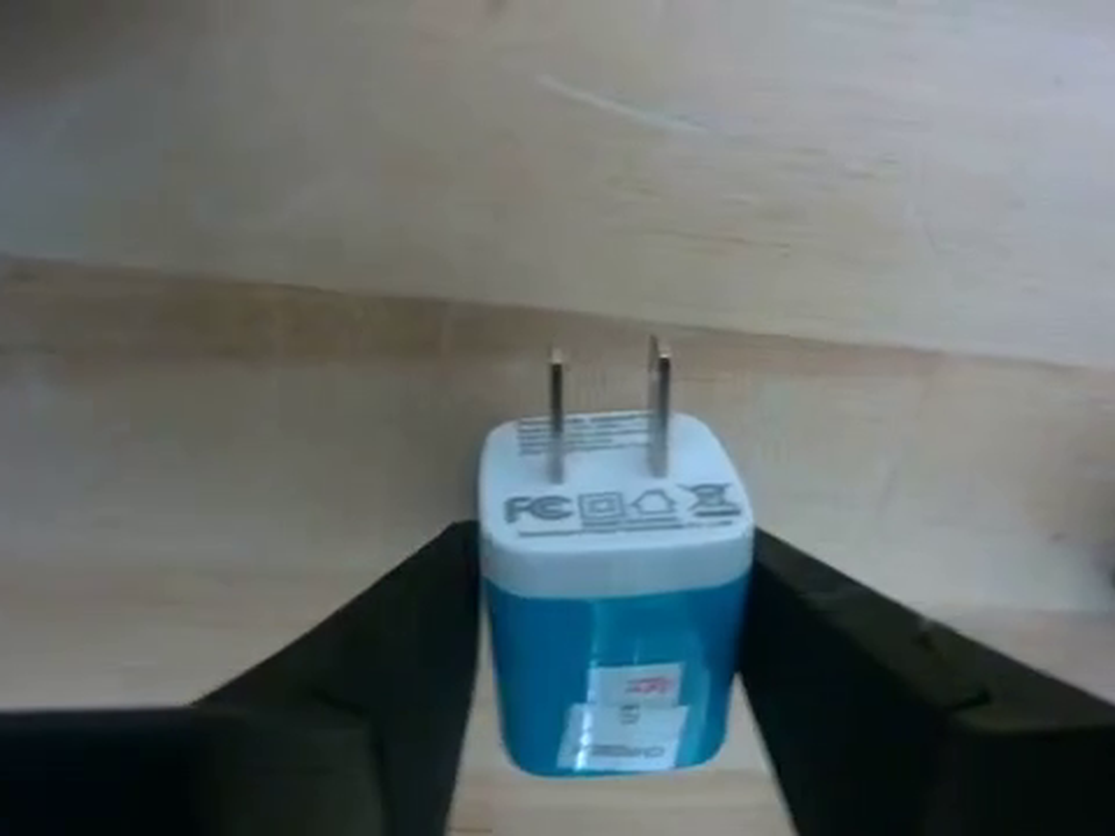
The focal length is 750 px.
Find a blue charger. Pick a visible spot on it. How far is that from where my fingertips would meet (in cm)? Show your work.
Where the fingertips would meet: at (605, 556), depth ≈ 11.0 cm
Blue charger: at (614, 604), depth ≈ 8.7 cm
Ahead = object depth - fingertip depth = 8.7 - 11.0 = -2.3 cm
Right of the fingertips ≈ -0.1 cm
Down from the fingertips ≈ 0.2 cm
Distance = sqrt(ahead^2 + right^2 + down^2) = sqrt((-2.3)^2 + (-0.1)^2 + 0.2^2) = 2.3 cm
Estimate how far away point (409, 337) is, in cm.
10.3
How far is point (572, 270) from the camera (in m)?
0.10
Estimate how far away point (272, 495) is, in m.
0.11
